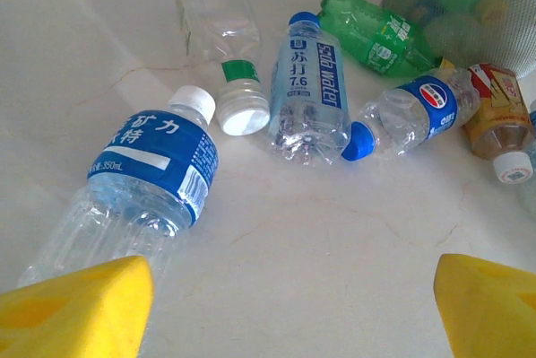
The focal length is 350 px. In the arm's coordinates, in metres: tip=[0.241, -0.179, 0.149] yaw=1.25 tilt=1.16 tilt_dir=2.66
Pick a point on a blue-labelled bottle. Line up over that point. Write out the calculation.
Blue-labelled bottle: at (144, 194)
Going straight down, the gripper lands at: (208, 352)
Gap right in the image: about -0.049 m
Gap up in the image: about 0.059 m
Image right, in the arm's axes = (cos(yaw), sin(yaw)) = (cos(1.25), sin(1.25)) = (0.315, 0.949)
Image up, in the arm's axes = (-sin(yaw), cos(yaw)) = (-0.949, 0.315)
Move = gap right * image right + gap up * image up = -0.049 * (0.315, 0.949) + 0.059 * (-0.949, 0.315) = (-0.071, -0.028) m
Target = tip + move = (0.241, -0.179) + (-0.071, -0.028) = (0.170, -0.207) m
Distance to move = sqrt((-0.071)^2 + (-0.028)^2) = 0.076 m
Already lined up (within 0.02 m)? 0.076 >= 0.02, so no
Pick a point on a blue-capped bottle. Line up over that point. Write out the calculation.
Blue-capped bottle: at (309, 128)
Going straight down, the gripper lands at: (208, 352)
Gap right in the image: about 0.044 m
Gap up in the image: about 0.132 m
Image right, in the arm's axes = (cos(yaw), sin(yaw)) = (cos(1.25), sin(1.25)) = (0.315, 0.949)
Image up, in the arm's axes = (-sin(yaw), cos(yaw)) = (-0.949, 0.315)
Move = gap right * image right + gap up * image up = 0.044 * (0.315, 0.949) + 0.132 * (-0.949, 0.315) = (-0.111, 0.083) m
Target = tip + move = (0.241, -0.179) + (-0.111, 0.083) = (0.130, -0.096) m
Distance to move = sqrt((-0.111)^2 + 0.083^2) = 0.139 m
Already lined up (within 0.02 m)? 0.139 >= 0.02, so no
